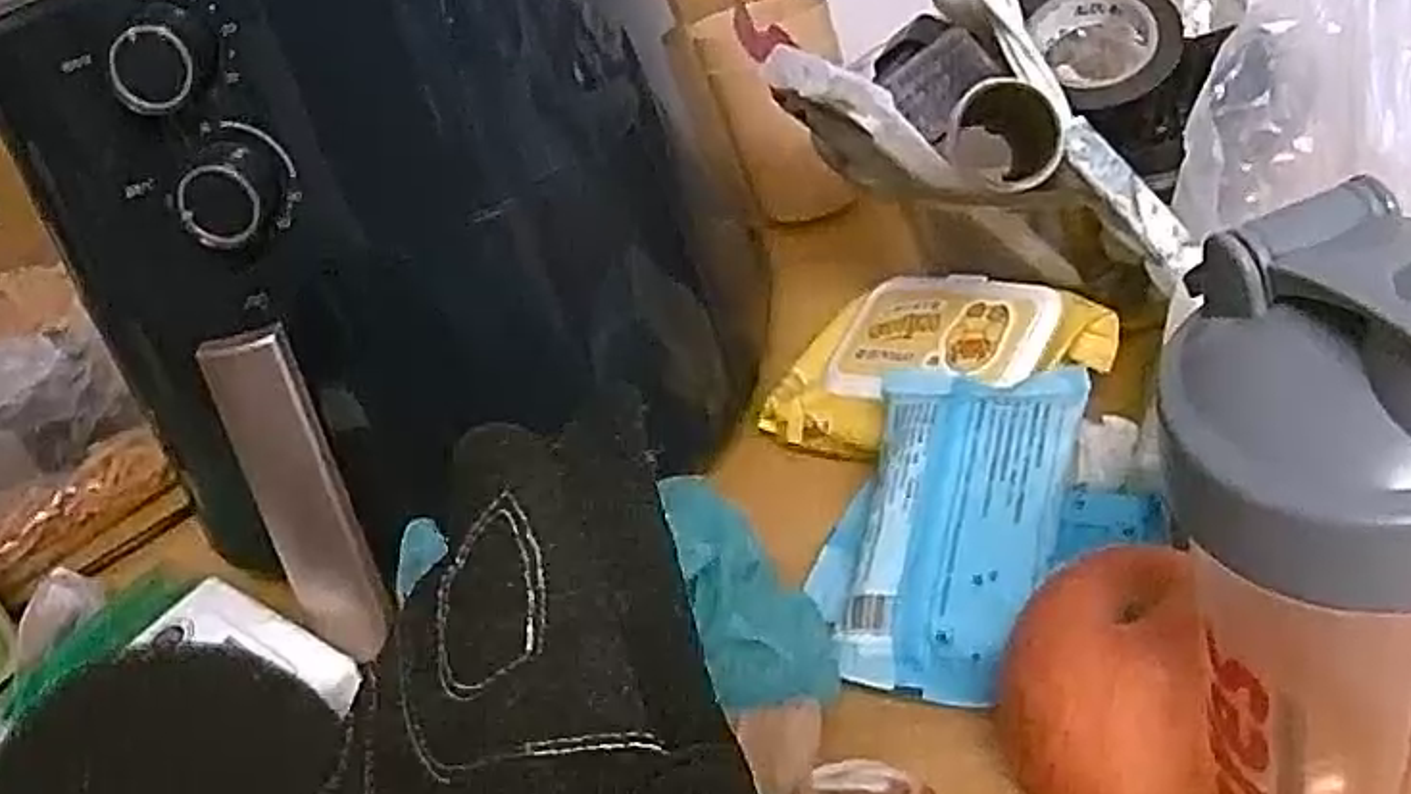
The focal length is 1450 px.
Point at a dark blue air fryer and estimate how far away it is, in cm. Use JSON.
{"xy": [358, 127], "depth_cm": 47.0}
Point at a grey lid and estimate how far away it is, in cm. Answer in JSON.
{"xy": [1373, 404], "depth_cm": 22.2}
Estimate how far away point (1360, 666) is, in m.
0.243
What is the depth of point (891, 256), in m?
0.671
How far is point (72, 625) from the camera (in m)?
0.647
